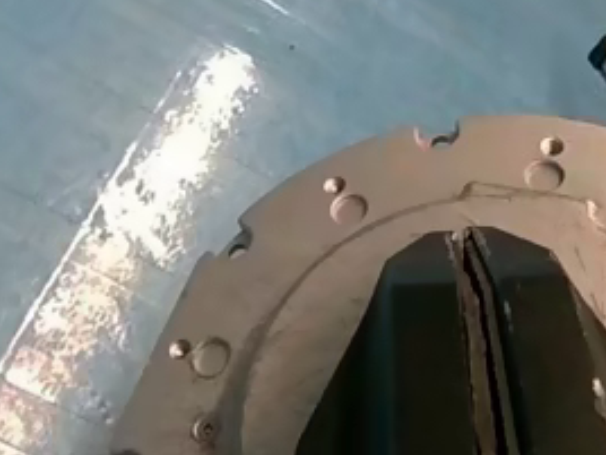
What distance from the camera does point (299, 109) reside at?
0.243 m

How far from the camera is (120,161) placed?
20.6cm

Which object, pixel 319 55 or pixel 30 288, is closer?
pixel 30 288

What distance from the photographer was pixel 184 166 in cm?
21.4

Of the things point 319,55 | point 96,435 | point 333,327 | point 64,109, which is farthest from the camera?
point 319,55

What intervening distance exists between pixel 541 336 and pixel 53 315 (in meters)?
0.126

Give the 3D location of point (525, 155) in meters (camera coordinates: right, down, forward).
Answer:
(0.031, -0.010, 0.119)

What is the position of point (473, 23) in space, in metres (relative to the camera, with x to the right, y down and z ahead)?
(0.061, -0.072, 0.306)

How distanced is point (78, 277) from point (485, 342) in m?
0.126

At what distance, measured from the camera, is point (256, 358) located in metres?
0.102

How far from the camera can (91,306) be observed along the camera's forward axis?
7.28 inches

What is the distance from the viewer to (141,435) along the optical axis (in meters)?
0.104

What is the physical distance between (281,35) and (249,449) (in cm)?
17.8

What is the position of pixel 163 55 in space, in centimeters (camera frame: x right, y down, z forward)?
(-3.5, -4.4, 22.8)

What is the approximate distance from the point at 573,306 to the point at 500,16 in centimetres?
25.8

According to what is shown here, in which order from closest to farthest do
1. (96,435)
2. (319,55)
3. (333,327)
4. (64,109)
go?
(333,327) < (96,435) < (64,109) < (319,55)

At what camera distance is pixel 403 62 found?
274 millimetres

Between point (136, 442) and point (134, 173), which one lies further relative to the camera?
point (134, 173)

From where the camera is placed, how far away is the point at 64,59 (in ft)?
0.695

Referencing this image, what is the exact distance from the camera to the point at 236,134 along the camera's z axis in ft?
0.745

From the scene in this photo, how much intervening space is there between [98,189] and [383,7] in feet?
0.422

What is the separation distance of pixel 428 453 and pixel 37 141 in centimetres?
15.1
